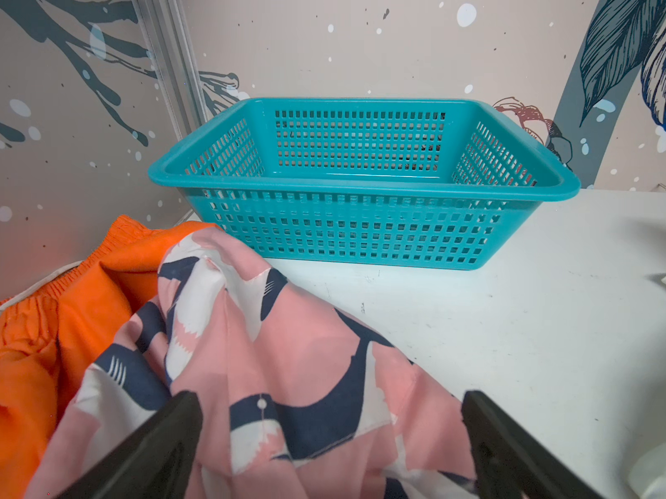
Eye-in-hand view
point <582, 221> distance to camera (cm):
35.3
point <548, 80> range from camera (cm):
37.5
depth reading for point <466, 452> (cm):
13.6
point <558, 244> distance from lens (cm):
32.0
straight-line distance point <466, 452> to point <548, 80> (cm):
45.0
